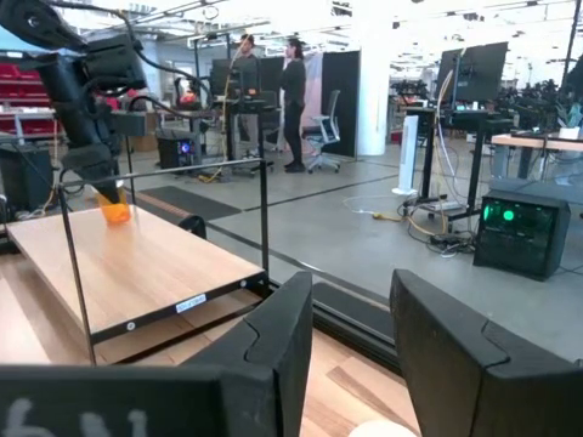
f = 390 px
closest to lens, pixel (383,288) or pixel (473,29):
pixel (383,288)
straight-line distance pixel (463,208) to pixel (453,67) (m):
1.19
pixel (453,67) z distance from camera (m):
2.84
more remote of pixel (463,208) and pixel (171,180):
pixel (171,180)
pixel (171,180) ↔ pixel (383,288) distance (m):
3.21
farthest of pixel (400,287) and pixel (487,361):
pixel (400,287)
